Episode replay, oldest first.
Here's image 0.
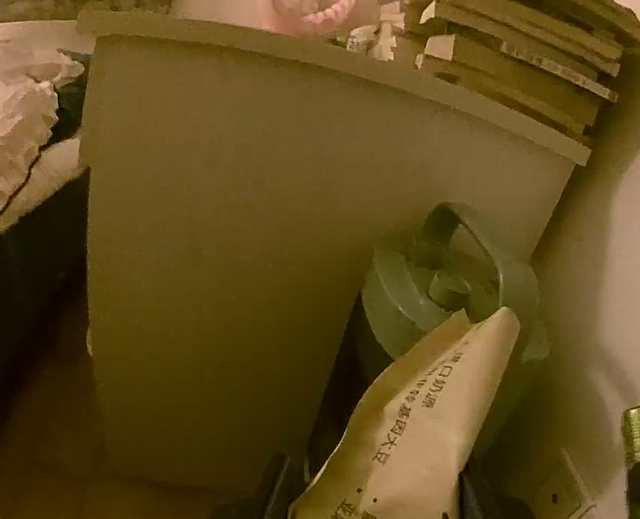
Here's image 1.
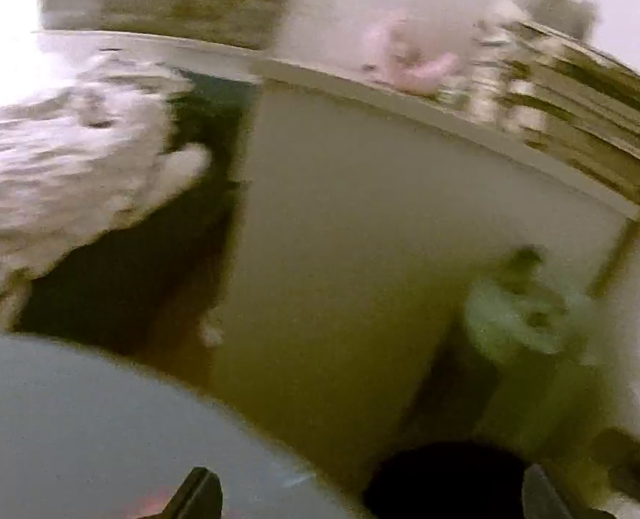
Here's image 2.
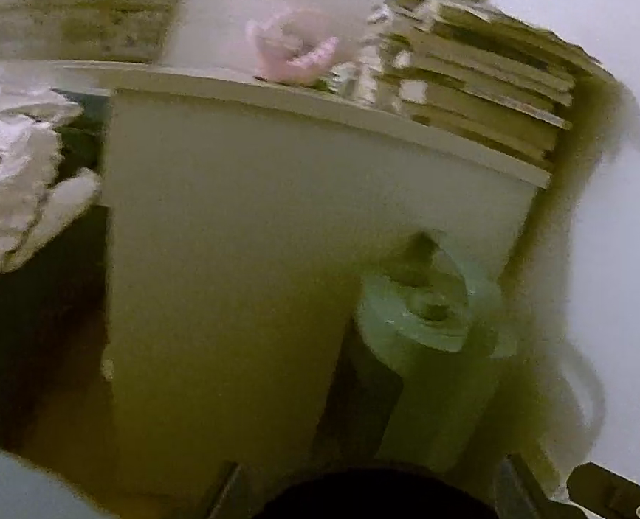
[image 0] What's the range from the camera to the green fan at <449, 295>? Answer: 15.2 in
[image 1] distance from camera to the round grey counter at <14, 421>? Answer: 8.9 in
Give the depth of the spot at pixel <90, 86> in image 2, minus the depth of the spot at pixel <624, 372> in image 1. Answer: 39.1 in
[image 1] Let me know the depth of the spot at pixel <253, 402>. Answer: 32.0 in
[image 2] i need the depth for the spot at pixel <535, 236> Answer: 25.5 in
